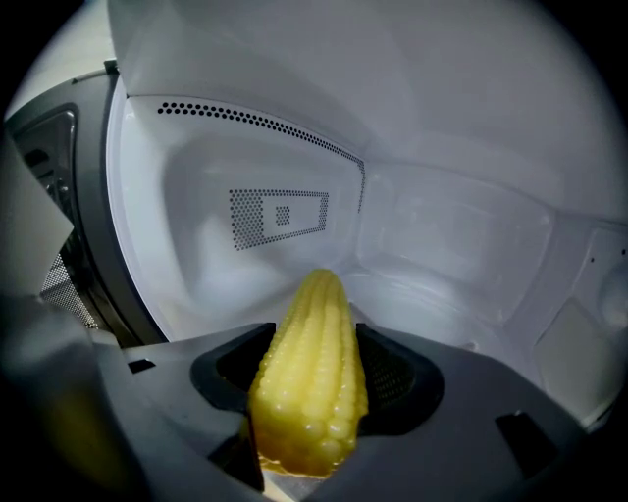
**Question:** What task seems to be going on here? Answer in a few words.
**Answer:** Moving corn into or out of a microwave

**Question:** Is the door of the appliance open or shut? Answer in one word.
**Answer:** Open

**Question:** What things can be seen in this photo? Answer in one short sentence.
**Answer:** A yellow piece of corn held in a gripper, and the white inside of a microwave.

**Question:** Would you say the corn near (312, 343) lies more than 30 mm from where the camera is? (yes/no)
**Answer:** Yes.

